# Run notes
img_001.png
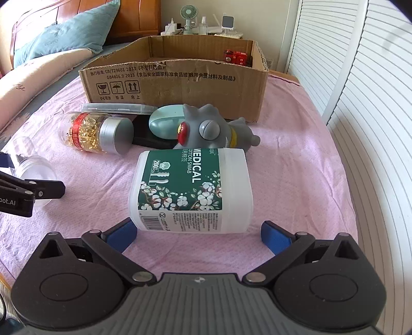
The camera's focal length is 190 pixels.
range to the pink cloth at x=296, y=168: 198 millimetres
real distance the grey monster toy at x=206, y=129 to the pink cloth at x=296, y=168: 115 millimetres
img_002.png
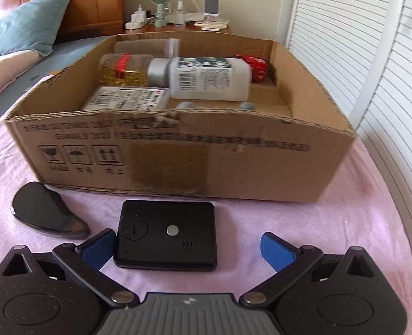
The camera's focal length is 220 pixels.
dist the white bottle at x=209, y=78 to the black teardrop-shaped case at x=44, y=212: 197 millimetres
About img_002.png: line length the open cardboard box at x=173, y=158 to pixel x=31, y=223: 126 millimetres
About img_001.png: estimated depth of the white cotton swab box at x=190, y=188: 127 millimetres
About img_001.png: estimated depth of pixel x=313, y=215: 158 millimetres
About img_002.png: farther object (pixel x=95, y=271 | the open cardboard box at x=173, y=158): the open cardboard box at x=173, y=158
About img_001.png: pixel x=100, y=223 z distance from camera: 152 millimetres
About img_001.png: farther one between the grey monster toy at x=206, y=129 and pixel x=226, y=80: pixel x=226, y=80
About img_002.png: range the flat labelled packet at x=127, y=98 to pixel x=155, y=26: 892 millimetres
